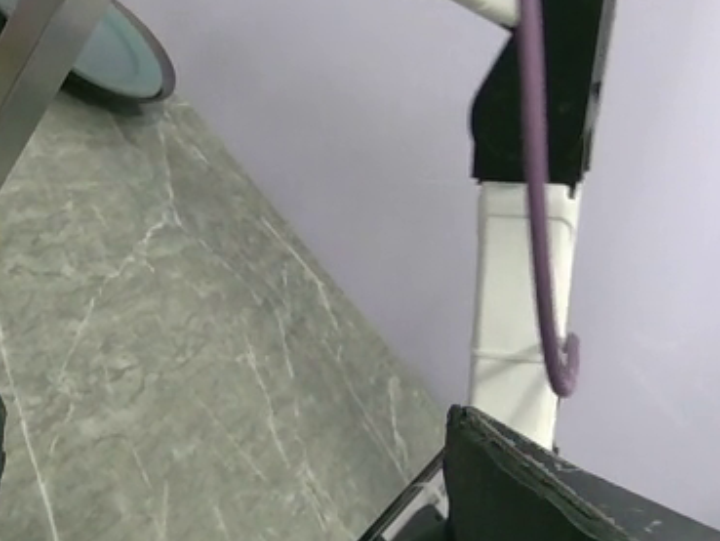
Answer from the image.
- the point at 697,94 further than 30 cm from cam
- yes
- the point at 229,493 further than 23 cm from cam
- yes
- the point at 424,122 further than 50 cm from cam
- yes
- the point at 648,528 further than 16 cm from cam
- no
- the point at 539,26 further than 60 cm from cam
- no
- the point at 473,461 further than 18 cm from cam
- no
